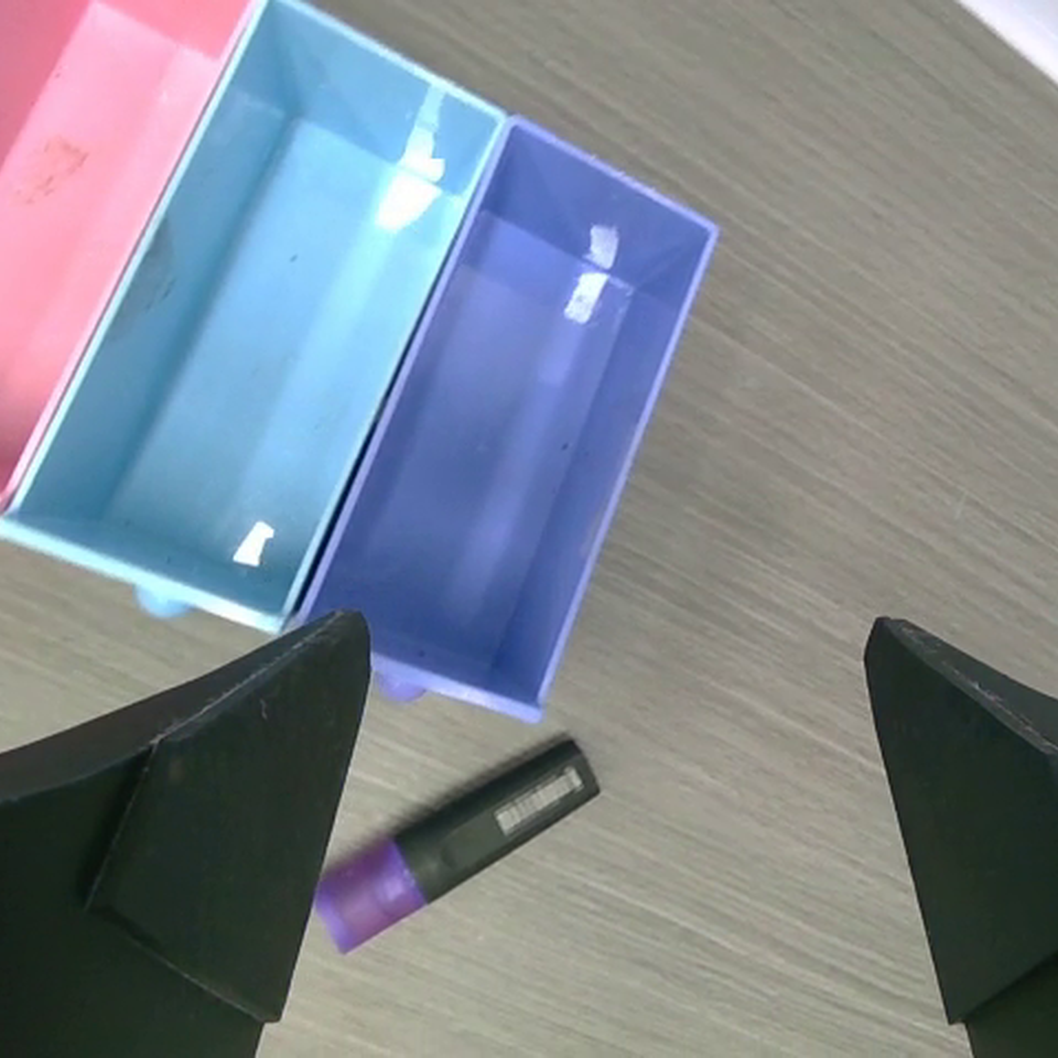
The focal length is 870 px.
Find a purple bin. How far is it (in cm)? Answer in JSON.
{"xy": [466, 538], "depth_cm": 32.2}
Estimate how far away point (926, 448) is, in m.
0.38
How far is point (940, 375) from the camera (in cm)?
38.3
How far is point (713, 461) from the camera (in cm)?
35.1
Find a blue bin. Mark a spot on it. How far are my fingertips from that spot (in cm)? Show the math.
Where the fingertips would meet: at (613, 632), depth ~ 14.9 cm
Blue bin: at (192, 468), depth ~ 29.5 cm
Forward = object depth - fingertip depth = 29.5 - 14.9 = 14.6 cm
Right of the fingertips ~ -14.7 cm
Down from the fingertips ~ -3.8 cm
Straight-line distance = sqrt(forward**2 + right**2 + down**2) = sqrt(14.6**2 + (-14.7)**2 + (-3.8)**2) = 21.1 cm
